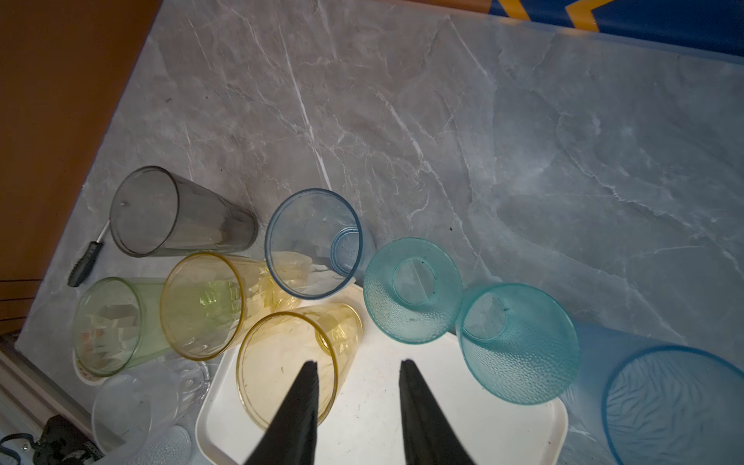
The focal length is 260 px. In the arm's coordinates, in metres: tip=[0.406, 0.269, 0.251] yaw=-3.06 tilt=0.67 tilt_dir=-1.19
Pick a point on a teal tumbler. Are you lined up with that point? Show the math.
Teal tumbler: at (396, 309)
Going straight down, the gripper lands at: (396, 316)
Offset right in the image ≈ 0.001 m
Offset up in the image ≈ 0.005 m
Image right, in the arm's axes = (cos(yaw), sin(yaw)) = (cos(-3.06), sin(-3.06)) = (-0.997, -0.082)
Image up, in the arm's axes = (-sin(yaw), cos(yaw)) = (0.082, -0.997)
Move = offset right · image right + offset up · image up = 0.001 · (-0.997, -0.082) + 0.005 · (0.082, -0.997) = (-0.001, -0.005) m
Goal = tip + move = (0.406, 0.269) + (-0.001, -0.005) = (0.405, 0.264) m
Length of the move = √((-0.001)² + (-0.005)²) = 0.005 m
Lined up (within 0.02 m)? 0.005 < 0.02, so yes
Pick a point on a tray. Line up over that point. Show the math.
Tray: at (505, 433)
Going straight down, the gripper lands at: (396, 316)
Offset right in the image ≈ 0.102 m
Offset up in the image ≈ -0.126 m
Image right, in the arm's axes = (cos(yaw), sin(yaw)) = (cos(-3.06), sin(-3.06)) = (-0.997, -0.082)
Image up, in the arm's axes = (-sin(yaw), cos(yaw)) = (0.082, -0.997)
Move = offset right · image right + offset up · image up = 0.102 · (-0.997, -0.082) + (-0.126) · (0.082, -0.997) = (-0.112, 0.117) m
Goal = tip + move = (0.406, 0.269) + (-0.112, 0.117) = (0.294, 0.386) m
Length of the move = √((-0.112)² + 0.117²) = 0.162 m
Already lined up (within 0.02 m)? 0.162 ≥ 0.02, so no
